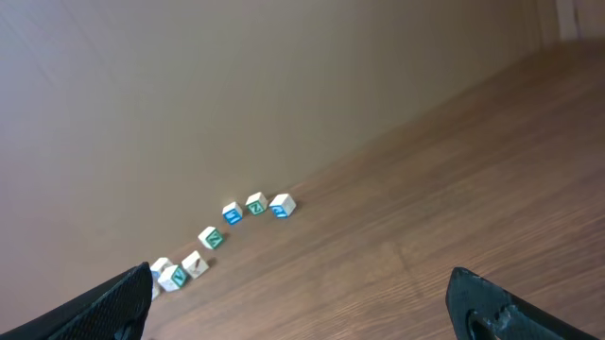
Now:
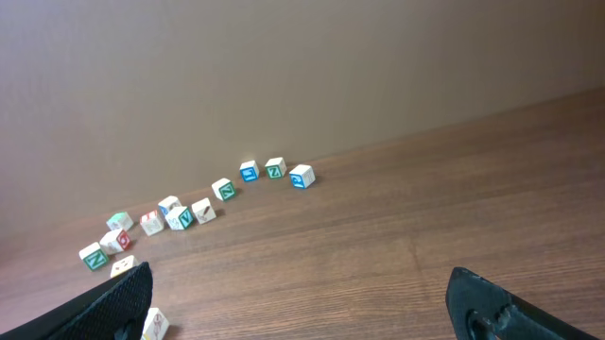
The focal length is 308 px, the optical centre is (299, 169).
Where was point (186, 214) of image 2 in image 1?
[179, 273]
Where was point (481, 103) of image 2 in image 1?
[431, 94]
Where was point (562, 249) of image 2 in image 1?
[530, 214]
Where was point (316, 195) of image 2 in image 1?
[299, 220]
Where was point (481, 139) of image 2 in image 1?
[439, 127]
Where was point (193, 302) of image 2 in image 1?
out of view
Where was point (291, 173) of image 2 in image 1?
[271, 205]
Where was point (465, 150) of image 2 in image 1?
[427, 142]
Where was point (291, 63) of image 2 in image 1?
[246, 102]
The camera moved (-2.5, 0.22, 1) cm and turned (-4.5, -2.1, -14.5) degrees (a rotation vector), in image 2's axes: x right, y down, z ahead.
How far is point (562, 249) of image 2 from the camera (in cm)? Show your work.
In image 1: (530, 214)
Lens distortion: small
Without the rotation = (530, 214) rotated by (4.5, 2.1, 14.5) degrees = (528, 249)
Parallax in x = 528 - 562 = -34 px
Pixels from centre = 528 - 299 = 229 px
Depth = (focal length * move right - pixels from centre * move ahead) / parallax = (308 * (-2.5) - 229 * 1) / (-34) = (-770 - 229) / (-34) = -999 / (-34) = 29.4 cm
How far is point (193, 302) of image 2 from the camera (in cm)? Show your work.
In image 1: out of view, so can't triangulate
Estimated depth ≈ 36.5 cm
